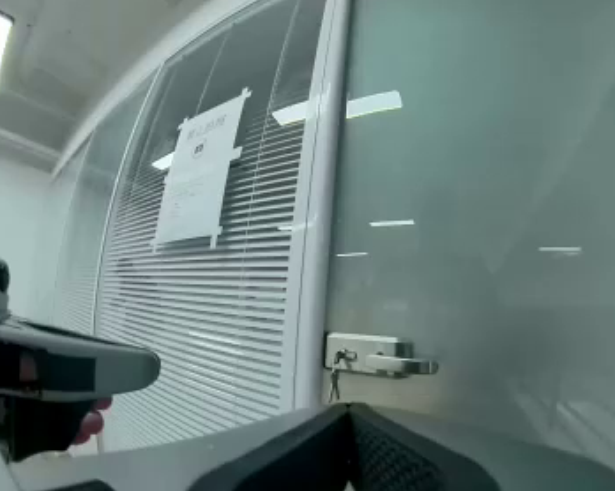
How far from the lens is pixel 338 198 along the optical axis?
1.836 ft

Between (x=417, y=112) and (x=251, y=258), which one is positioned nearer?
(x=417, y=112)

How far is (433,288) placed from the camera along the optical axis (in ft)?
1.38

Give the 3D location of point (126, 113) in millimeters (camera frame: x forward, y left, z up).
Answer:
(1455, 1124, 821)

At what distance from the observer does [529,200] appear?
14.29 inches

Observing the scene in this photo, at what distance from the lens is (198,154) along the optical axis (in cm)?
81.8

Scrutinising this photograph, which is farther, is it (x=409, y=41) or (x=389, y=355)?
(x=409, y=41)

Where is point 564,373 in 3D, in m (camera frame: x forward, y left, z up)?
(0.269, -0.394, -0.192)

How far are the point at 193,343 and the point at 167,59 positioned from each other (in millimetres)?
1607

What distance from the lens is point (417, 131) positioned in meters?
0.50

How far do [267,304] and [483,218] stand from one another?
1.494 ft

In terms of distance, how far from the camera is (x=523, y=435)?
0.27 m

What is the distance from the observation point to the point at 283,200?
23.80 inches

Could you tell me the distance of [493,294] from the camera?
14.30 inches

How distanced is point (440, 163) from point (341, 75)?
0.37 meters

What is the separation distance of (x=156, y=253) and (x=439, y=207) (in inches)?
33.33

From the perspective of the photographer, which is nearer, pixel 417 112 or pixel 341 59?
pixel 417 112

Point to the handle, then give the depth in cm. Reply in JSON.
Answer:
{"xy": [380, 361], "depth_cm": 41.3}
